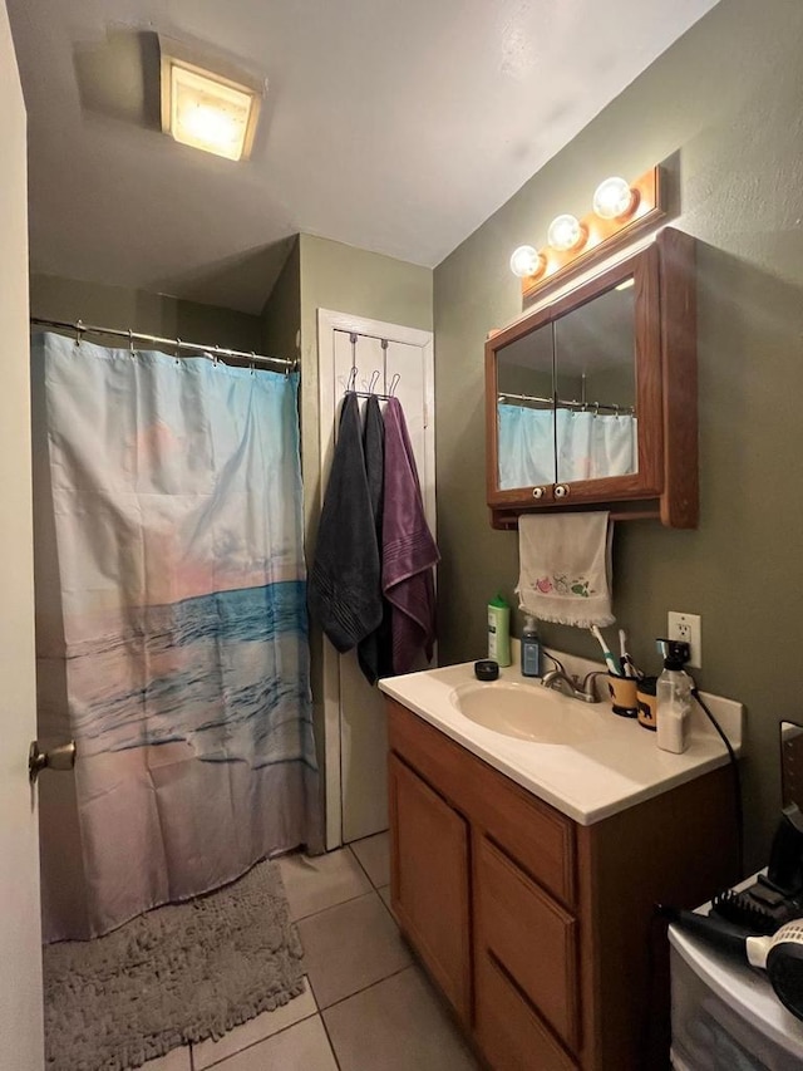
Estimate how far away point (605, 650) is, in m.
1.146
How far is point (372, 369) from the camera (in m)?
1.797
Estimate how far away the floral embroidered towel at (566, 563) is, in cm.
126.1
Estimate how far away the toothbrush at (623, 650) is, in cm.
114.9
